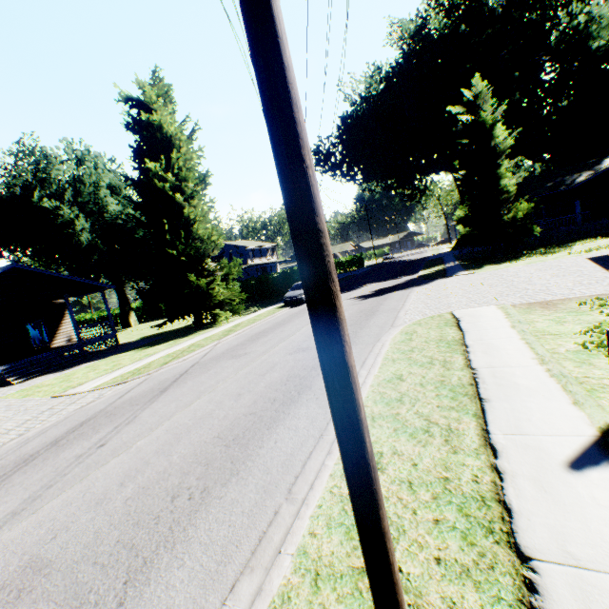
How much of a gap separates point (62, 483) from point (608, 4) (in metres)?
53.4

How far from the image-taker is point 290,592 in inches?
105

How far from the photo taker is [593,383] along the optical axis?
193 inches

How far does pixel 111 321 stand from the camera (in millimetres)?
23156

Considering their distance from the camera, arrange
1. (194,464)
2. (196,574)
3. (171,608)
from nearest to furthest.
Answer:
(171,608), (196,574), (194,464)

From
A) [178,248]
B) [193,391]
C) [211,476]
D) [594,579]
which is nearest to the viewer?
[594,579]

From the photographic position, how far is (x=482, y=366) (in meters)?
6.11

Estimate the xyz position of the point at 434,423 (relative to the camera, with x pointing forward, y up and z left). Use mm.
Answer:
(4590, -1800, -1958)

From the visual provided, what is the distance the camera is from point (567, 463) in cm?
335

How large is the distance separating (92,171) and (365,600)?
40627mm

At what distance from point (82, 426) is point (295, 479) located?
22.4ft

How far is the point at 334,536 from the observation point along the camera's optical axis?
3100 mm

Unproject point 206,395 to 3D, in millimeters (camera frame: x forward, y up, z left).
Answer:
(8258, -2464, 2645)

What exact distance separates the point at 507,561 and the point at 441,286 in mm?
15744

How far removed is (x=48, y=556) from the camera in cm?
382

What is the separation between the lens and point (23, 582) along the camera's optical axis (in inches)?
138

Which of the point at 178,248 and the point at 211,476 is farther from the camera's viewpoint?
the point at 178,248

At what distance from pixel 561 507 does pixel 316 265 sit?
339 centimetres

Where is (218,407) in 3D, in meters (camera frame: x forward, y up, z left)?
(7.27, -2.46, 2.05)

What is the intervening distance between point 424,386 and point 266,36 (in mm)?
5737

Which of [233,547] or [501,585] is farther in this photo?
[233,547]

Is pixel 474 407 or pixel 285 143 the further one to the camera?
pixel 474 407

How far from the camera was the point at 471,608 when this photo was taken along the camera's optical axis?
2.26m
